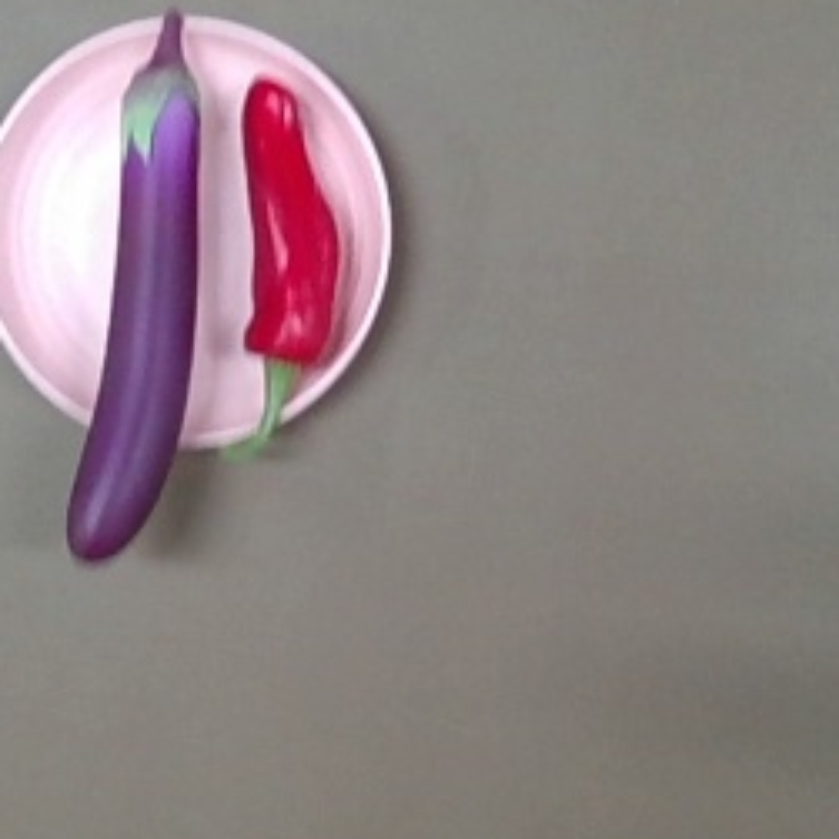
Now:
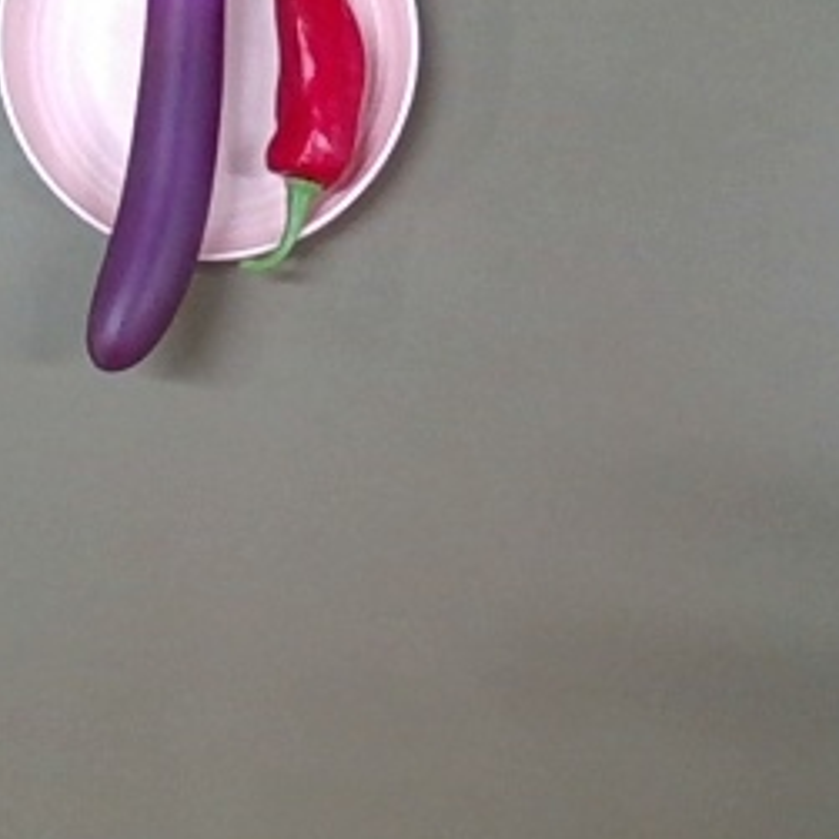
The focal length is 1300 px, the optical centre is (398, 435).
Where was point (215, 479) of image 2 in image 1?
[205, 661]
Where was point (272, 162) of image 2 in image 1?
[249, 342]
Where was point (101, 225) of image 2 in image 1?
[83, 414]
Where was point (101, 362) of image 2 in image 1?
[81, 554]
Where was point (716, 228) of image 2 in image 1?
[702, 392]
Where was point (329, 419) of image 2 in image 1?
[317, 597]
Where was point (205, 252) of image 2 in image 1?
[186, 433]
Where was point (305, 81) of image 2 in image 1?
[280, 263]
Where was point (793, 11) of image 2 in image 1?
[768, 173]
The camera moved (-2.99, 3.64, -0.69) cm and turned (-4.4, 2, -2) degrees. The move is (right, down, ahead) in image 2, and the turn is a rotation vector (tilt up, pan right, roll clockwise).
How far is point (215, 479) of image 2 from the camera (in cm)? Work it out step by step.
Same point in image 1: (205, 661)
Lens distortion: small
Without the rotation = (205, 661) rotated by (4.4, -2, 2) degrees = (155, 553)
Parallax in y = 553 - 479 = 74 px
Pixels from centre = 553 - 435 = 118 px
Depth = (focal length * move down - pixels from centre * move ahead) / parallax = (1300 * 3.64 - 118 * (-0.69)) / 74 = (4732 - (-81.42)) / 74 = 4813.42 / 74 = 65.0 cm
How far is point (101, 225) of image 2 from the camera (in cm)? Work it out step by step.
Same point in image 1: (83, 414)
Lens distortion: small
Without the rotation = (83, 414) rotated by (4.4, -2, 2) degrees = (36, 301)
Parallax in y = 301 - 225 = 76 px
Pixels from centre = 301 - 435 = -134 px
Depth = (focal length * move down - pixels from centre * move ahead) / parallax = (1300 * 3.64 - (-134) * (-0.69)) / 76 = (4732 - 92.46) / 76 = 4639.54 / 76 = 61.0 cm
